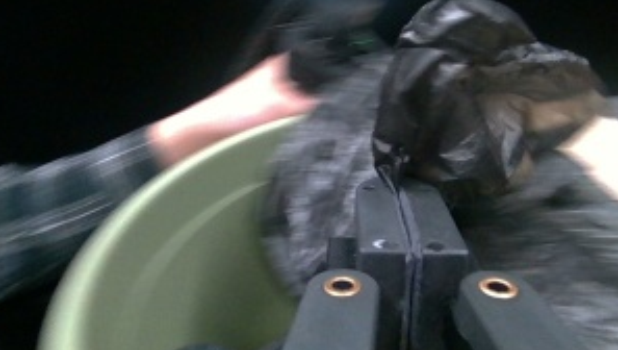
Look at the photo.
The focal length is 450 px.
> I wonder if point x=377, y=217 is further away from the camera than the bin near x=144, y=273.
No.
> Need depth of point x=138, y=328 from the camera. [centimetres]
20.4 cm.
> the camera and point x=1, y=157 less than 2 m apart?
Yes.
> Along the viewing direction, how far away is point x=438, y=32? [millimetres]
120 mm.
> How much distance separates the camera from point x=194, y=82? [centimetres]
123.2 cm.
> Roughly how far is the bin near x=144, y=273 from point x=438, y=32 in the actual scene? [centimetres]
16.9 cm.
